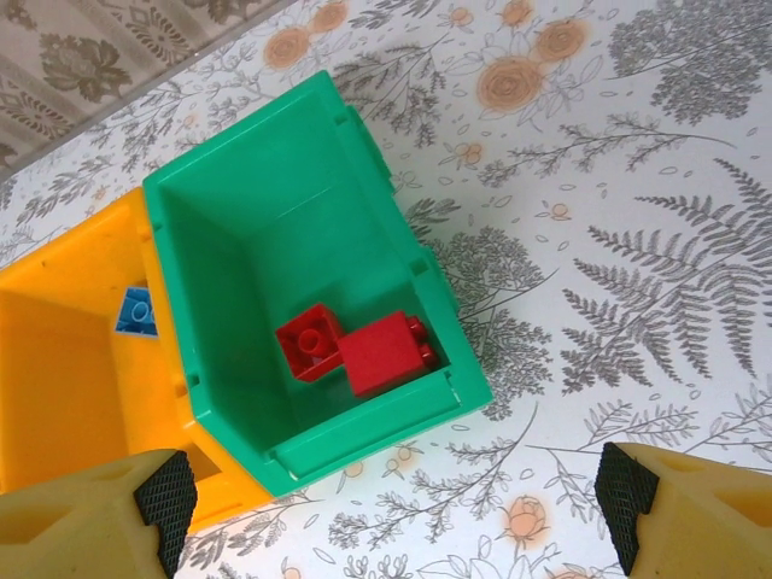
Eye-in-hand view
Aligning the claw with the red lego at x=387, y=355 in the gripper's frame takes 0.001 meters to the left and 0.057 meters down.
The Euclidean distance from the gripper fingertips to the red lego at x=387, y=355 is 0.141 meters.
